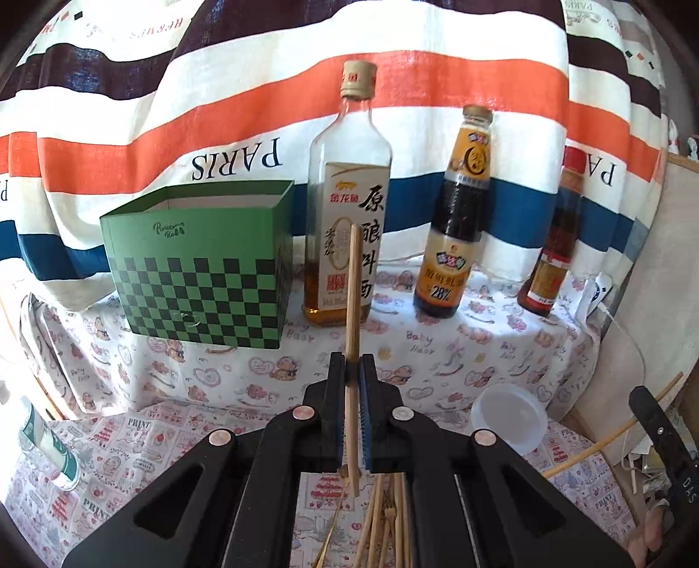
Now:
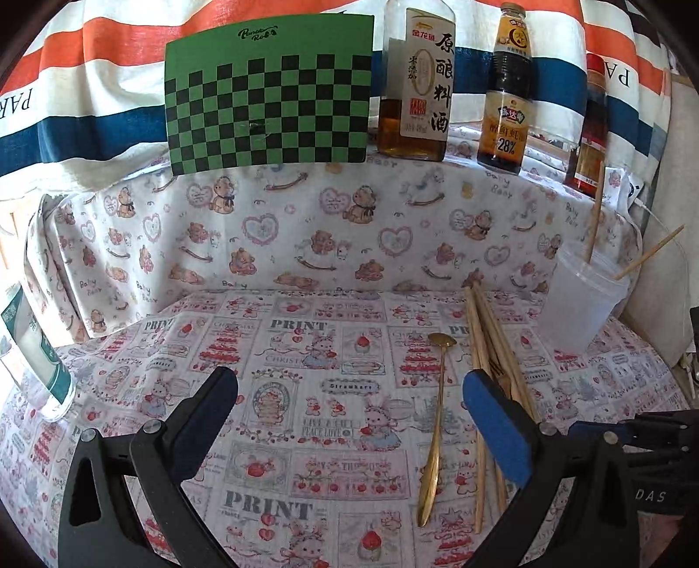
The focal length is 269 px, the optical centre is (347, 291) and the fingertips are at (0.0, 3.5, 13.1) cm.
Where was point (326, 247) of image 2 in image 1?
[259, 395]
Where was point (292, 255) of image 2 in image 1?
[234, 397]
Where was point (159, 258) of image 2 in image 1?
[133, 378]
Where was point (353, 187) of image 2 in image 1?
[276, 357]
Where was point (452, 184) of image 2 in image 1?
[369, 350]
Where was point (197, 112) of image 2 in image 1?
[138, 293]
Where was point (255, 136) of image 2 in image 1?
[188, 323]
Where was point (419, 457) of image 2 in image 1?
[311, 557]
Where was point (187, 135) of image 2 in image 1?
[136, 308]
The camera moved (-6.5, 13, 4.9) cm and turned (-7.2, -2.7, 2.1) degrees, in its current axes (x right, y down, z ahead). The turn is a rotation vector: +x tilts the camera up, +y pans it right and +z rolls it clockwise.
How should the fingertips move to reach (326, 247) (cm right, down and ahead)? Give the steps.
In image 1: (259, 395)
Lens distortion: too large to triangulate
Estimated depth: about 25.7 cm
Right of the camera = (x - centre x) * depth / focal length = (326 - 347) * 25.7 / 269 = -2.0 cm
Down from the camera = (y - centre y) * depth / focal length = (247 - 291) * 25.7 / 269 = -4.2 cm
From the fingertips = (right, down, depth) - fingertips = (-2.0, -4.2, 25.7) - (0.0, 3.5, 13.1) = (-2.0, -7.7, 12.6) cm
Between the fingers? no
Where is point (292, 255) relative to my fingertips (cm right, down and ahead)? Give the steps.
In image 1: (234, 397)
Lens distortion: too large to triangulate
Estimated depth: about 25.9 cm
Right of the camera: about -5.4 cm
Down from the camera: about -3.6 cm
From the fingertips = (right, down, depth) - fingertips = (-5.4, -3.6, 25.9) - (0.0, 3.5, 13.1) = (-5.4, -7.1, 12.8) cm
Between the fingers? no
